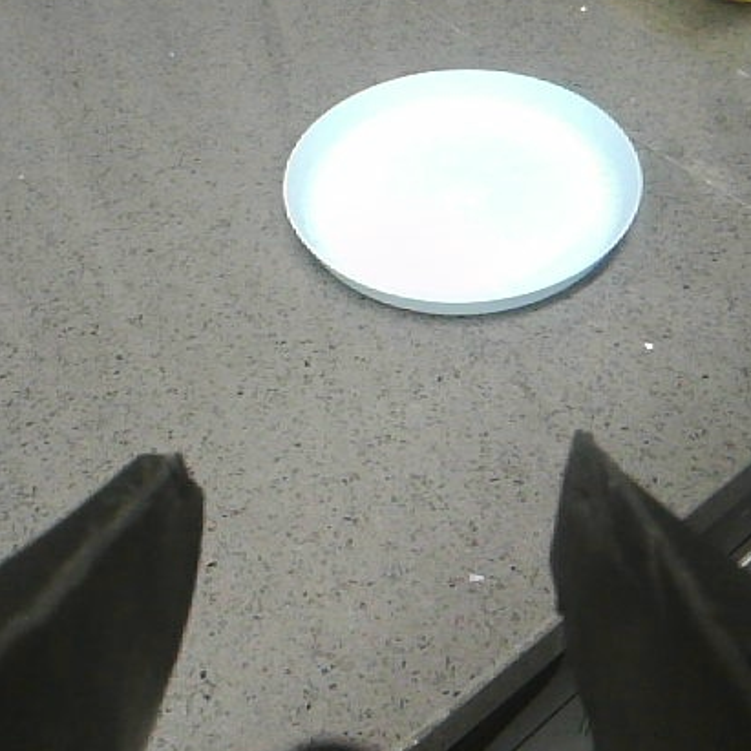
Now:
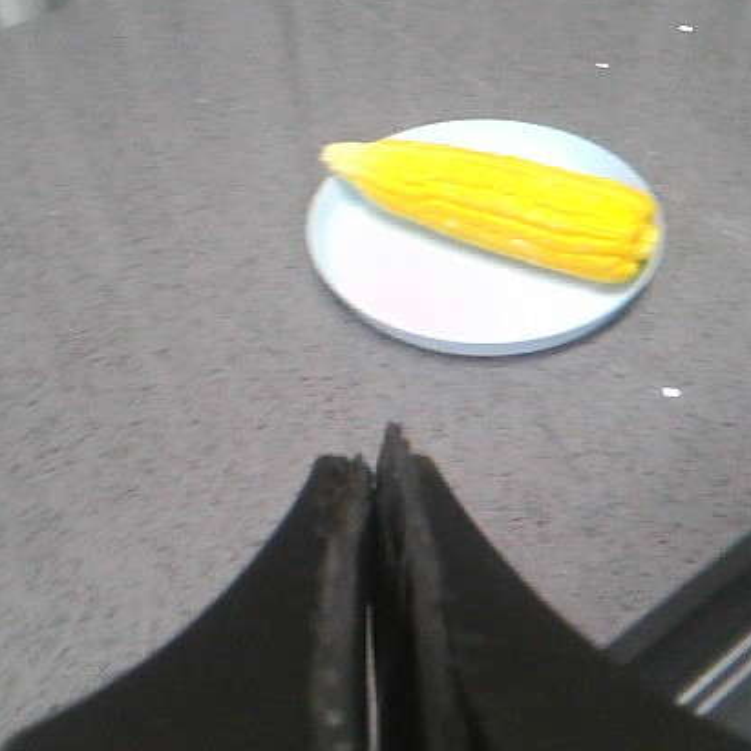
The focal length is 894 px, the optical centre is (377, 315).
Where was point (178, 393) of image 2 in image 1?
[152, 360]
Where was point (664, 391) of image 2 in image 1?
[642, 345]
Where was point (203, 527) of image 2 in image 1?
hidden
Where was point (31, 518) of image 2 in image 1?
[8, 491]
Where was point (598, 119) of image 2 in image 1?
[577, 66]
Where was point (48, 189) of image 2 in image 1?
[14, 151]
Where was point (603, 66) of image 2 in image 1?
[585, 11]
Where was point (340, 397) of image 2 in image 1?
[317, 360]
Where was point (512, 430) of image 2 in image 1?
[490, 389]
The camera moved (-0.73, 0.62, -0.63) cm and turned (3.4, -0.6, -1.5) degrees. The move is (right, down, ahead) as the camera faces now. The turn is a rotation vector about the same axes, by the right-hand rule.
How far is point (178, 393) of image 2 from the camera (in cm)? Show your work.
Match in image 1: (152, 360)
Lens distortion: small
Corrected for the turn = (152, 360) rotated by (-3.4, 0.6, 1.5) degrees = (159, 407)
Parallax in x = 159 - 178 = -19 px
Pixels from centre = 159 - 377 = -218 px
Depth = (focal length * move right - pixels from centre * move ahead) / parallax = (894 * (-0.73) - (-218) * (-0.63)) / (-19) = (-652.62 - 137.34) / (-19) = -789.96 / (-19) = 41.6 cm
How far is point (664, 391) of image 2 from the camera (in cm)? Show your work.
Match in image 1: (642, 345)
Lens distortion: small
Corrected for the turn = (642, 345) rotated by (-3.4, 0.6, 1.5) degrees = (652, 406)
Parallax in y = 406 - 391 = 15 px
Pixels from centre = 406 - 315 = 91 px
Depth = (focal length * move down - pixels from centre * move ahead) / parallax = (894 * 0.62 - 91 * (-0.63)) / 15 = (554.28 - (-57.33)) / 15 = 611.61 / 15 = 40.8 cm
